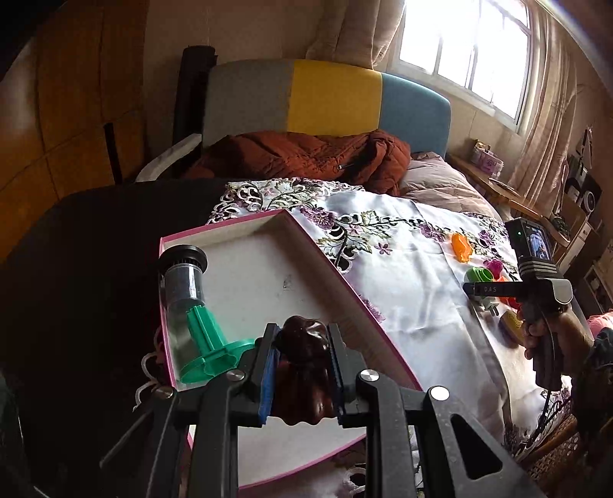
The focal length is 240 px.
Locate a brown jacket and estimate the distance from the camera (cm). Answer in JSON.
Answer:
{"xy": [306, 156], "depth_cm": 70.5}

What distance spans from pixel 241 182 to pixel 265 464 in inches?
17.11

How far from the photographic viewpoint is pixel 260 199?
0.411 m

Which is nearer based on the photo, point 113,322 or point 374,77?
point 113,322

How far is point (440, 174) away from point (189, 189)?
0.770 meters

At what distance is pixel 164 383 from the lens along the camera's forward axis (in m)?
0.175

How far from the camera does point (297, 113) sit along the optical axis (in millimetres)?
810

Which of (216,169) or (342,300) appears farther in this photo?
(216,169)

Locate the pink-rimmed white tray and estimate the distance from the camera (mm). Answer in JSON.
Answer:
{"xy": [267, 280], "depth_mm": 278}

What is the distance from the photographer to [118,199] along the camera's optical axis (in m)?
0.408

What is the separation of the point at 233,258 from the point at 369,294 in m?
0.179

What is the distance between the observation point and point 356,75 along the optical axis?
28.27 inches

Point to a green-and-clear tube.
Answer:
(192, 310)

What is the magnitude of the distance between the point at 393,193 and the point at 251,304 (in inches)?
23.69

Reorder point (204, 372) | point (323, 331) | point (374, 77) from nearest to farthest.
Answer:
point (323, 331), point (204, 372), point (374, 77)

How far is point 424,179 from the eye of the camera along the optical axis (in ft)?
2.183

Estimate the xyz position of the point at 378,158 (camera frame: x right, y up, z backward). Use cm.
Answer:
(24.4, 34.5, -65.7)

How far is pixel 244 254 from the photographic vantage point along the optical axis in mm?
306

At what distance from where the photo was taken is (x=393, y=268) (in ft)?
1.053

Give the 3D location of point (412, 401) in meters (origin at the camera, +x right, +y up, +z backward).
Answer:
(0.038, -0.045, -0.064)
